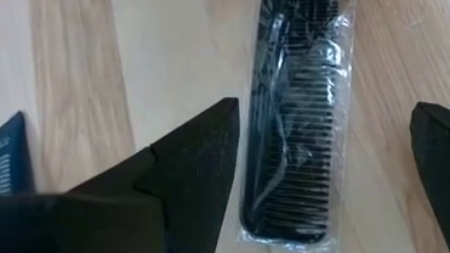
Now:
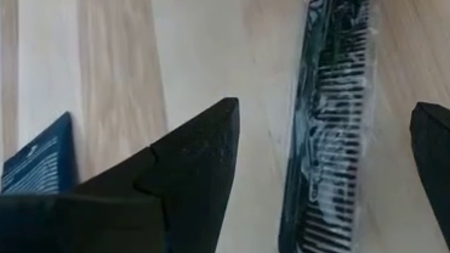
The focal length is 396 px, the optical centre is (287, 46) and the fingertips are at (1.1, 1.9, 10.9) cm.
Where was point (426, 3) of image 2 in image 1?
out of view
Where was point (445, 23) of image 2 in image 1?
[403, 8]
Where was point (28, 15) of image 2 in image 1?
out of view
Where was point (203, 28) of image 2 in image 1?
[165, 19]
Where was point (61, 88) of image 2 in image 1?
[12, 87]
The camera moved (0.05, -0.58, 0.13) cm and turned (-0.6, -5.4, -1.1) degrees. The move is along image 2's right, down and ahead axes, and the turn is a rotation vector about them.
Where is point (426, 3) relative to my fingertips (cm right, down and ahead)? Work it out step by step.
Match in image 1: out of view, so can't triangulate
Depth ≈ 13.4 cm
Right of the camera = (x − centre x) × depth / focal length = (426 − 287) × 13.4 / 396 = 4.7 cm
Down from the camera = (y − centre y) × depth / focal length = (3 − 46) × 13.4 / 396 = -1.5 cm
Offset = (right, down, depth) − fingertips = (4.7, -1.5, 13.4) − (1.1, 1.9, 10.9) = (3.6, -3.4, 2.5) cm
Between the fingers? no
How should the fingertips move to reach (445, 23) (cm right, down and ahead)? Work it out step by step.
Match in image 1: (403, 8)
Lens distortion: small
With the camera's turn undone = (403, 8) rotated by (0.6, 5.4, 1.1) degrees = (446, 5)
Parallax in y = 5 − 23 = -18 px
Pixels from centre = 5 − 46 = -41 px
Depth = (focal length × move down − pixels from centre × move ahead) / parallax = (396 × (-0.58) − (-41) × 0.13) / (-18) = (-229.68 − (-5.33)) / (-18) = -224.35 / (-18) = 12.5 cm
Right of the camera = (x − centre x) × depth / focal length = (445 − 287) × 12.5 / 396 = 5.0 cm
Down from the camera = (y − centre y) × depth / focal length = (23 − 46) × 12.5 / 396 = -0.7 cm
Offset = (right, down, depth) − fingertips = (5.0, -0.7, 12.5) − (1.1, 1.9, 10.9) = (3.9, -2.6, 1.6) cm
Between the fingers? no
